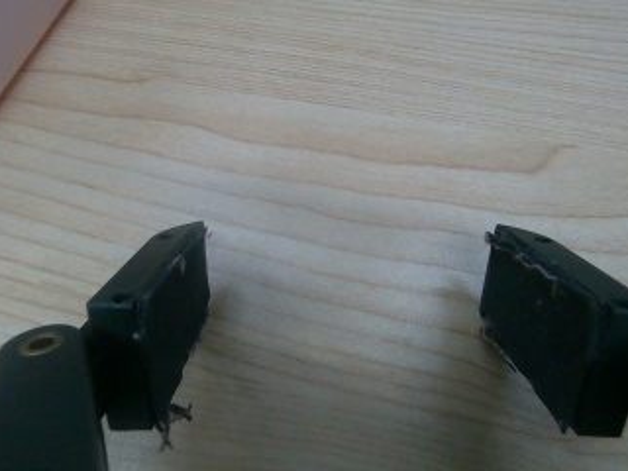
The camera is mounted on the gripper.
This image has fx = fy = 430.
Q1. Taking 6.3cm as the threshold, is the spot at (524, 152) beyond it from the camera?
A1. yep

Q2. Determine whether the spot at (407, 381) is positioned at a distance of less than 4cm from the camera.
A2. nope

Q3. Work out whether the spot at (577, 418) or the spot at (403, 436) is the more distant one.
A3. That's the spot at (403, 436).

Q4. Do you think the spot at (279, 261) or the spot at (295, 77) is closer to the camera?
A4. It looks like the spot at (279, 261) is nearer.

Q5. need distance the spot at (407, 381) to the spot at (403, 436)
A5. I get 1.2cm.

